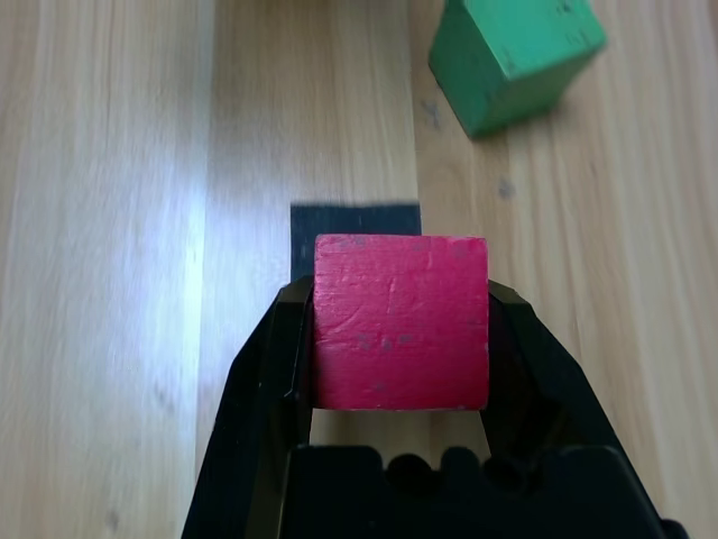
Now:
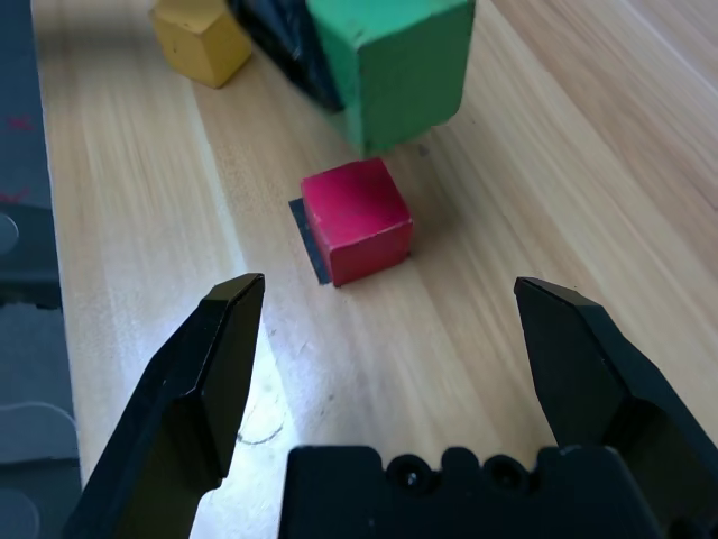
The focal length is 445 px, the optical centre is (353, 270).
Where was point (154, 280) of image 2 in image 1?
[74, 250]
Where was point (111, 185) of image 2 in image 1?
[54, 84]
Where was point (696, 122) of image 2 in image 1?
out of view
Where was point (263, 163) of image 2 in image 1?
[271, 119]
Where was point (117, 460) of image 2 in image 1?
on the gripper
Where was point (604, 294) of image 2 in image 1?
[651, 471]
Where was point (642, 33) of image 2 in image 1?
out of view
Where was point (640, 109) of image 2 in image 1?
out of view
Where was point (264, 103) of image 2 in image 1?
[303, 23]
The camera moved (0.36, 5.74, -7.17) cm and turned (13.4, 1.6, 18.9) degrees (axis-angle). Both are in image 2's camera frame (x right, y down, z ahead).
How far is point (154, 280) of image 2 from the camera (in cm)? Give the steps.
Match in image 1: (74, 250)
Lens distortion: small
With the camera's turn undone = (74, 250) rotated by (-13.4, -1.6, -18.9) degrees = (71, 454)
Parallax in y = 454 - 280 = 174 px
Pixels from centre = 454 - 270 = 184 px
Depth = (focal length * move down - pixels from centre * move ahead) / parallax = (445 * 5.74 - 184 * (-7.17)) / 174 = (2554.3 - (-1319.28)) / 174 = 3873.58 / 174 = 22.3 cm
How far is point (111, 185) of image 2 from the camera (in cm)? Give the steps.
Match in image 1: (54, 84)
Lens distortion: small
With the camera's turn undone = (54, 84) rotated by (-13.4, -1.6, -18.9) degrees = (22, 297)
Parallax in y = 297 - 185 = 112 px
Pixels from centre = 297 - 270 = 27 px
Depth = (focal length * move down - pixels from centre * move ahead) / parallax = (445 * 5.74 - 27 * (-7.17)) / 112 = (2554.3 - (-193.59)) / 112 = 2747.89 / 112 = 24.5 cm
